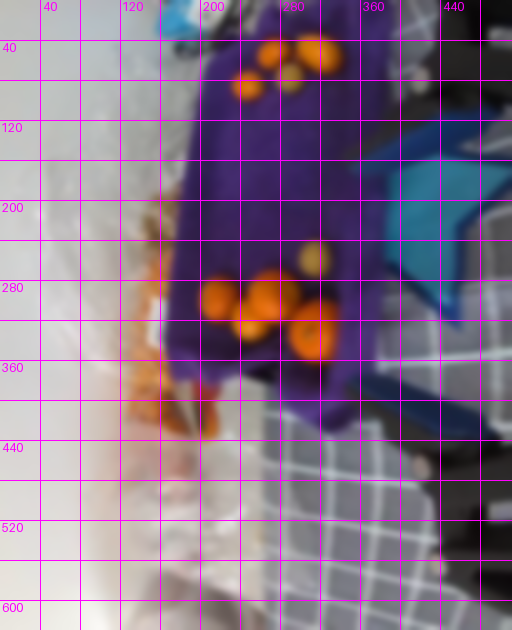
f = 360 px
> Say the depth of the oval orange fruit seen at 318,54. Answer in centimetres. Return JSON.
{"result_cm": 22.7}
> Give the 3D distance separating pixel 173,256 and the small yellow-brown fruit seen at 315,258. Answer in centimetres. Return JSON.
{"result_cm": 16.5}
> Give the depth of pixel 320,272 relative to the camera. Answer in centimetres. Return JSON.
{"result_cm": 24.4}
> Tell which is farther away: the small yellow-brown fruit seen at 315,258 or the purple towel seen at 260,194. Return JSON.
{"result": "purple towel"}
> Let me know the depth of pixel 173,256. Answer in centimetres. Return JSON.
{"result_cm": 34.8}
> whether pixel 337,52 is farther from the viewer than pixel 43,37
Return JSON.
{"result": false}
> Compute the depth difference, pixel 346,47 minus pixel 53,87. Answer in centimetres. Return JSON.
{"result_cm": -13.8}
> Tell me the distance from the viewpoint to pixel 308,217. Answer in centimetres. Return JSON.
{"result_cm": 26.6}
